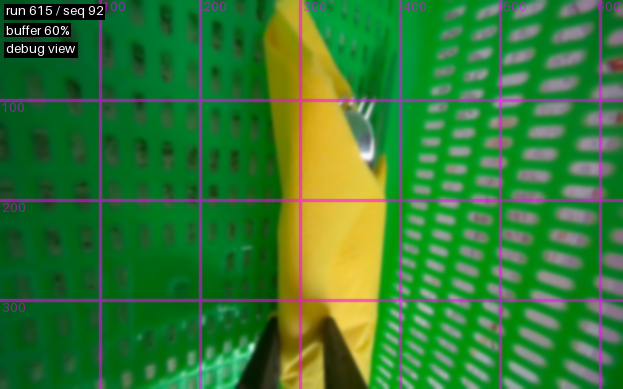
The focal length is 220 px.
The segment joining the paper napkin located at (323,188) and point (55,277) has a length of eight centimetres.
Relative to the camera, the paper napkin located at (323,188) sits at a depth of seven centimetres.
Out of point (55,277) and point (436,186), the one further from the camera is point (436,186).
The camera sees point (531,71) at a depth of eight centimetres.
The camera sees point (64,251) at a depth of six centimetres.
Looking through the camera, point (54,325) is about six centimetres away.
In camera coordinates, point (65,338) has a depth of six centimetres.
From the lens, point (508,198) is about nine centimetres away.
